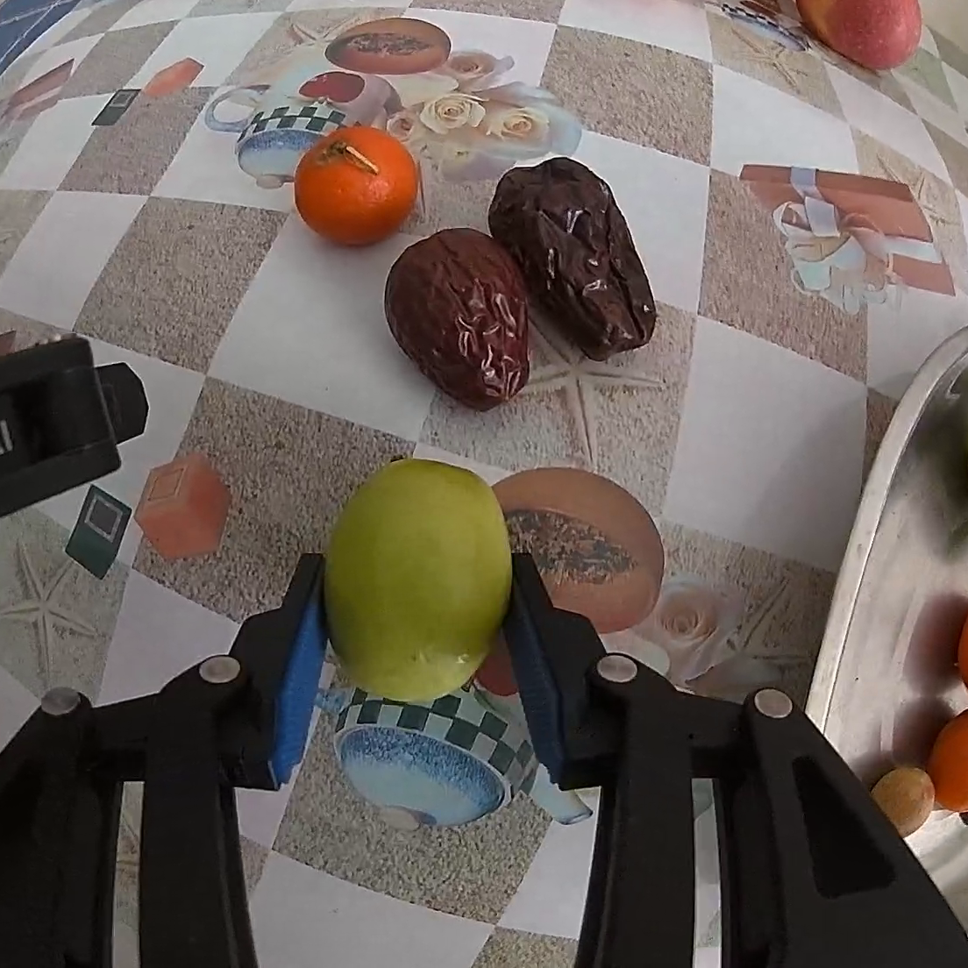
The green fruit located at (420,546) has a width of thirty-six millimetres.
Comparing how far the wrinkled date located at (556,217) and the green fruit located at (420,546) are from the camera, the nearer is the green fruit.
